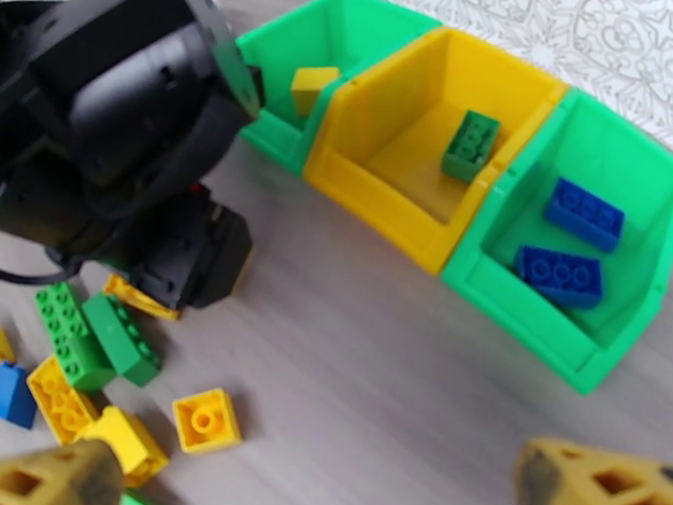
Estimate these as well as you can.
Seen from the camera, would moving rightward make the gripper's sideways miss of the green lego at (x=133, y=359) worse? yes
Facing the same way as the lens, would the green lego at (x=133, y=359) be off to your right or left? left
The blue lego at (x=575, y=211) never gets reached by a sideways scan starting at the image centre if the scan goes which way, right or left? left
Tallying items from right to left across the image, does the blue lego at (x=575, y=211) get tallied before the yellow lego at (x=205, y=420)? yes
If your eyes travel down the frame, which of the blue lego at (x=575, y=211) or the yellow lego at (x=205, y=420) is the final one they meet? the yellow lego
